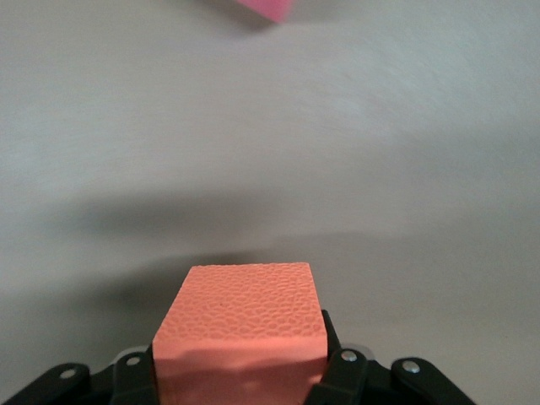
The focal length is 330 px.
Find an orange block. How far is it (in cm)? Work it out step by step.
Location: (240, 337)
Edges: (156, 334), (326, 334)
Size in the image = 326 - 156 = 170 px
Real size ~ 6.0 cm
Depth = focal length * real size / size in the image = 330 * 6.0 / 170 = 11.6 cm
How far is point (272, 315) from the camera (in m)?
0.126
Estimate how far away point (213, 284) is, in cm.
15.0
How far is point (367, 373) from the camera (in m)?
0.106
